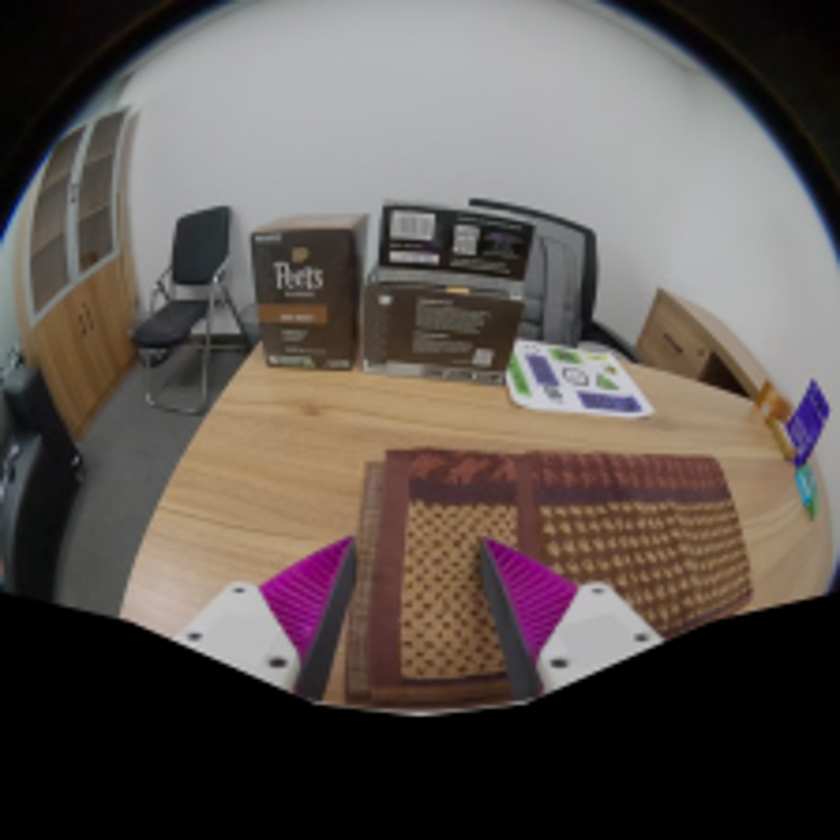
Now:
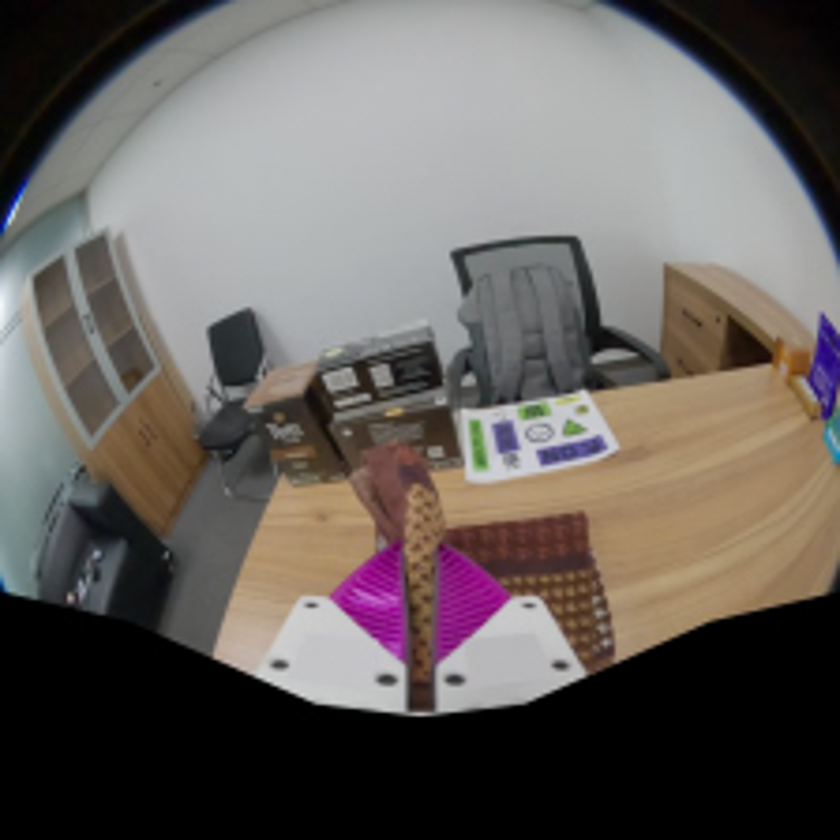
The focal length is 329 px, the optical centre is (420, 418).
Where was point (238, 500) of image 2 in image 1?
[157, 410]
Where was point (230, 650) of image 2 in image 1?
[148, 603]
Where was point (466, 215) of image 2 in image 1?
[482, 178]
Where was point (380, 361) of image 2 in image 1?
[471, 222]
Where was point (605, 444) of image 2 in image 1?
[639, 406]
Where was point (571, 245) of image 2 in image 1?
[586, 237]
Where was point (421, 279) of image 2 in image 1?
hidden
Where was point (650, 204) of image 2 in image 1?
[658, 234]
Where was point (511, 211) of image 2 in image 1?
[527, 191]
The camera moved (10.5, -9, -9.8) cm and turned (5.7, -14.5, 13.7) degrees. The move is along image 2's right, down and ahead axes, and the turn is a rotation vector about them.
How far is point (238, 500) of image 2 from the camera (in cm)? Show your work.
Same point in image 1: (157, 410)
Lens distortion: too large to triangulate
Depth by eye ≈ 156.2 cm
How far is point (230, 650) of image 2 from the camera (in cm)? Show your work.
Same point in image 1: (148, 603)
Lens distortion: too large to triangulate
Depth by eye ≈ 24.8 cm
